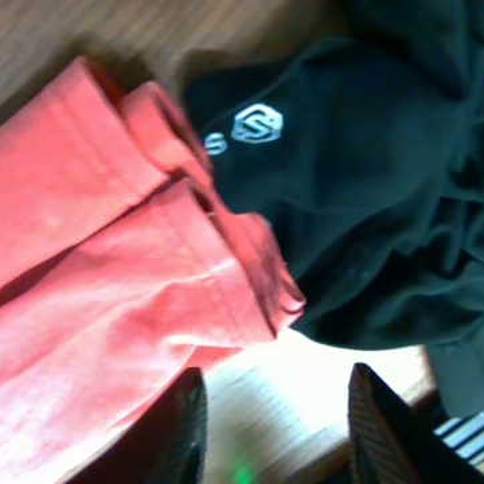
<question>What translation of the gripper, in its own frame, lands the fingertips on the black garment located at (473, 182), in mm?</question>
<answer>right: 92 millimeters, up: 12 millimeters, forward: 125 millimeters</answer>
